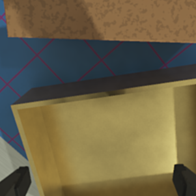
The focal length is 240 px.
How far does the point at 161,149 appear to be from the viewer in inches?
10.55

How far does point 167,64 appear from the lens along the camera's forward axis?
243mm

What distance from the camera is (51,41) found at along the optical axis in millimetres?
243

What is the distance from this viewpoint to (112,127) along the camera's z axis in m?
0.26

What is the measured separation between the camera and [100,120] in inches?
10.29

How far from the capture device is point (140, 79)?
215mm
